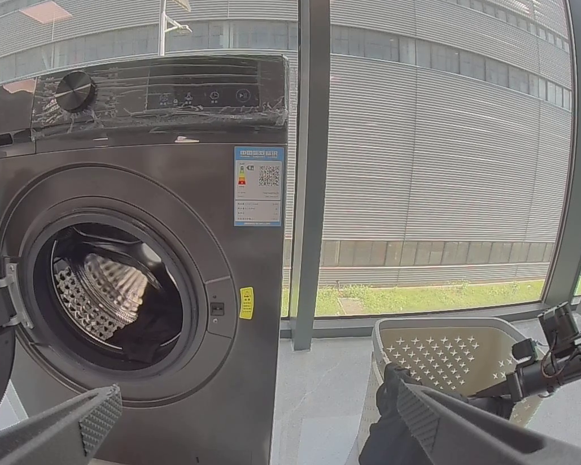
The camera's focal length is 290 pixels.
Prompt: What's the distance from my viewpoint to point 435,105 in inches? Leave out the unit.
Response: 40.3

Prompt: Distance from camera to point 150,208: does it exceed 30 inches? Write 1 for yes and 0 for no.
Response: 0

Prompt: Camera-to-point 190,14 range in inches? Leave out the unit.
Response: 33.3

